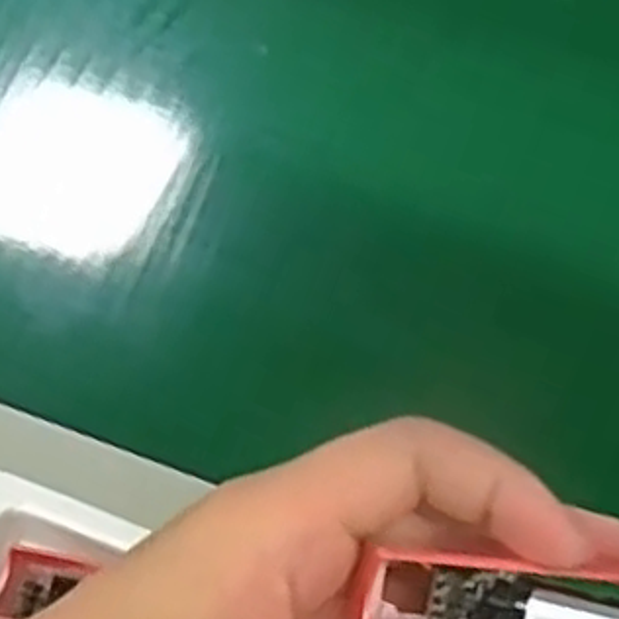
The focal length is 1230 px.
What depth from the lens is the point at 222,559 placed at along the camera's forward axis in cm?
25.4

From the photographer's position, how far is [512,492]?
26.8 centimetres

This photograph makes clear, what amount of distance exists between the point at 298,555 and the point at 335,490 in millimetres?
16

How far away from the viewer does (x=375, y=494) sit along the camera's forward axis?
26.7 centimetres

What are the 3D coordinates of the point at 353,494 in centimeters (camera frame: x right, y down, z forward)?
(1.0, 4.0, 26.5)

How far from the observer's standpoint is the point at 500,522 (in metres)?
0.27

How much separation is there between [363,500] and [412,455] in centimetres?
1.5

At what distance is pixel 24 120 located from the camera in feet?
3.72

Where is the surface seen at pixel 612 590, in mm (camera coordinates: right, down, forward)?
(65, 60, 261)

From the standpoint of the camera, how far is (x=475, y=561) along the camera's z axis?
0.27 m

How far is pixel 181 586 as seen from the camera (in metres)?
0.25

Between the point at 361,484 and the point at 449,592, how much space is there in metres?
0.03

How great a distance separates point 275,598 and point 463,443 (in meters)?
0.05

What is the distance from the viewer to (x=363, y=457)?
0.27 m

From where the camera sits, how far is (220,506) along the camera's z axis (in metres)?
0.27

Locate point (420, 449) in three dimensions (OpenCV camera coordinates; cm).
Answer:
(2.5, 3.1, 27.1)
